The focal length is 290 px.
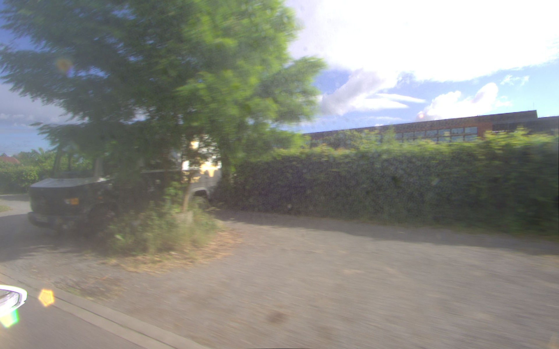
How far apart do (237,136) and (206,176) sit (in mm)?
3304

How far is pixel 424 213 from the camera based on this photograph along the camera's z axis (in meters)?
8.14

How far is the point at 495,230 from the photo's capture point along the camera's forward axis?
21.3 feet

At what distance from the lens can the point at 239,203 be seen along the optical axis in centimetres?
1127

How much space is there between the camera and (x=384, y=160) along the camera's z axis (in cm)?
861

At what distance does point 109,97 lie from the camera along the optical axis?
4937 mm

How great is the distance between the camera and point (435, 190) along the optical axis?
25.2 ft

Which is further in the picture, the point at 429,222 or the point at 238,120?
the point at 429,222

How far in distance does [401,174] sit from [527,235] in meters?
3.10

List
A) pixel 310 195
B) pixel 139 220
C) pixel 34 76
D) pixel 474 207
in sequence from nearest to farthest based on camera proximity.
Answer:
1. pixel 34 76
2. pixel 139 220
3. pixel 474 207
4. pixel 310 195

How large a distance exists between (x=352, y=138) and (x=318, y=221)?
23216 mm

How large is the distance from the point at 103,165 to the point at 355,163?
684cm

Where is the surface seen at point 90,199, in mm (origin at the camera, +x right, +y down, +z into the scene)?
(-4238, 434, 6397)

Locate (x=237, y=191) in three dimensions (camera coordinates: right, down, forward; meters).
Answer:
(-1.69, 0.45, 11.47)

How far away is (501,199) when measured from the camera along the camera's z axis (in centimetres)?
728

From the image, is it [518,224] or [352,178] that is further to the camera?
[352,178]

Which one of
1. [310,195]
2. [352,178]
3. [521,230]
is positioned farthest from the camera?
[310,195]

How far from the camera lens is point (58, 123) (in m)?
5.70

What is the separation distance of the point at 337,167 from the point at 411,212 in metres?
2.51

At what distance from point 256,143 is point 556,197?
7.17m

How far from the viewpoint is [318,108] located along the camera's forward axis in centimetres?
601

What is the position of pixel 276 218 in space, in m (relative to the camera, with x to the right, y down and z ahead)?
(-0.10, 1.11, 8.59)

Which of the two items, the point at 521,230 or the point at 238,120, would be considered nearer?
the point at 238,120
